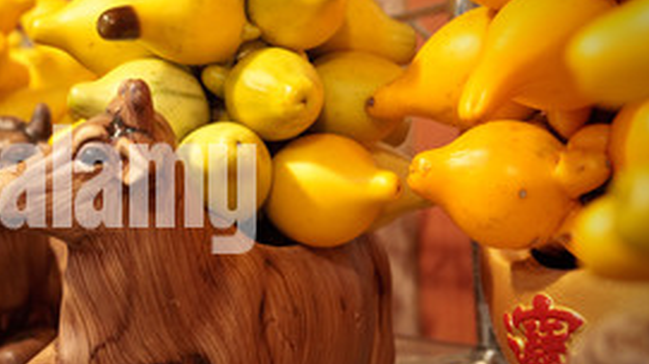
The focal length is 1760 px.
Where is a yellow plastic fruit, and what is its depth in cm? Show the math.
Pixel: (508, 183)
Edges: (408, 183), (607, 178)
Apparent size = √((607 - 408)² + (183 - 178)²) = 199 px
Physical size ≈ 10.8 cm
Depth = focal length × physical size / apparent size = 1760 × 10.8 / 199 = 95.5 cm
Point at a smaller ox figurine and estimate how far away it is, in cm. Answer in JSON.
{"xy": [180, 305], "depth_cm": 104.0}
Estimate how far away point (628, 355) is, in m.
0.703
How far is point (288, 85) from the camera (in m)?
1.070
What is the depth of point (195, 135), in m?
1.086
